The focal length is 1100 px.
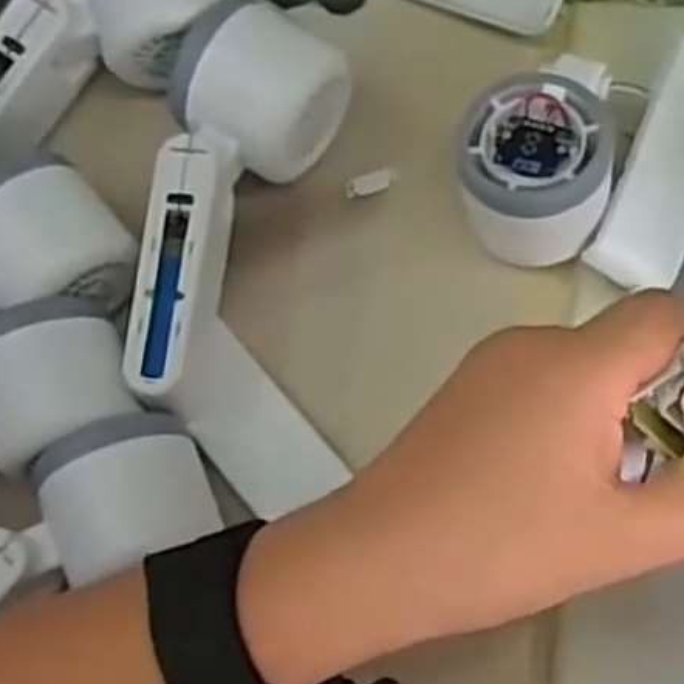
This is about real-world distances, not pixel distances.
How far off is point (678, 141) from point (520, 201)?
75 millimetres

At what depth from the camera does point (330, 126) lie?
0.467 m

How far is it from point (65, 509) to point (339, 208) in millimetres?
169

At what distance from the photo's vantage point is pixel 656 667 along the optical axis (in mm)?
404

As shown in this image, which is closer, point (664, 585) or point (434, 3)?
point (664, 585)

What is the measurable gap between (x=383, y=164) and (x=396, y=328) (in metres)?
0.071

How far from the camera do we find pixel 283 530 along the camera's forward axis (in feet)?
0.995

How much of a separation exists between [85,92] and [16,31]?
1.52 inches

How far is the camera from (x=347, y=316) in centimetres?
45.8

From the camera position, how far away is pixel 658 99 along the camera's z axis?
17.32 inches

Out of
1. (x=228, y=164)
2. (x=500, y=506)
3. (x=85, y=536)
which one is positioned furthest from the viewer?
(x=228, y=164)

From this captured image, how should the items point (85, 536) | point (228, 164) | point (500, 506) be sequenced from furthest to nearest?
point (228, 164)
point (85, 536)
point (500, 506)

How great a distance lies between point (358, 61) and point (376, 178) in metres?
0.054

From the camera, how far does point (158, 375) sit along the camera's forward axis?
15.98 inches

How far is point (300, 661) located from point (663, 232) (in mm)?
237

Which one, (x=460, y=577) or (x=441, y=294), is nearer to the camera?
(x=460, y=577)

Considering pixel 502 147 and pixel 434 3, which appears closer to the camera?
pixel 502 147

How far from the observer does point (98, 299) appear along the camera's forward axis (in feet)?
1.450

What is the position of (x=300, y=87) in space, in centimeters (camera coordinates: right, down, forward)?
(-1.5, -9.8, 43.9)

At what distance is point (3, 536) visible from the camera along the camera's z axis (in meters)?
0.392

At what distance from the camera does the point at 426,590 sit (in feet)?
0.918

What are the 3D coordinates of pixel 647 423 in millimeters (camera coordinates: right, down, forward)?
(84, 22, 298)

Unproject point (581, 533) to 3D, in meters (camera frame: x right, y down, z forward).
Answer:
(0.062, 0.049, 0.278)
